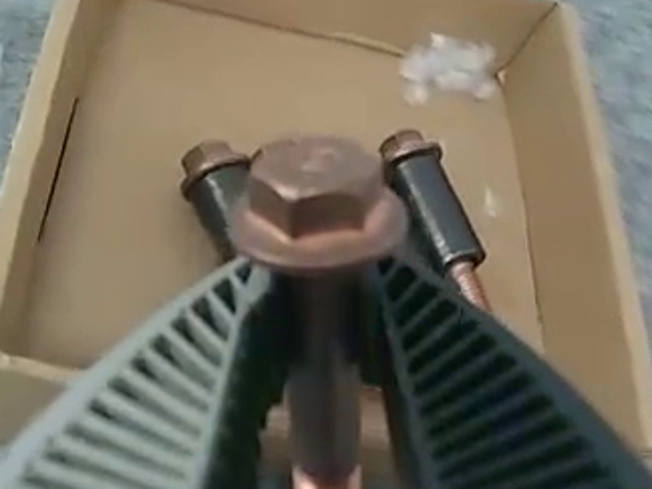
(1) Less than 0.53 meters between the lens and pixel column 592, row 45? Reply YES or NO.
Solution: YES
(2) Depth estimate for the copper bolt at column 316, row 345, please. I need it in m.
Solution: 0.117 meters
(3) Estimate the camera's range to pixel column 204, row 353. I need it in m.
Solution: 0.106 meters
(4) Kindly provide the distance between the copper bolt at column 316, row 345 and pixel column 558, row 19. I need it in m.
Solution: 0.206 meters
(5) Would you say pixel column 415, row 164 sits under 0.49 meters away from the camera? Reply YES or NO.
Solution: YES
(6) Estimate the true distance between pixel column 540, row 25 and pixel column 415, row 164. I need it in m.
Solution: 0.074 meters
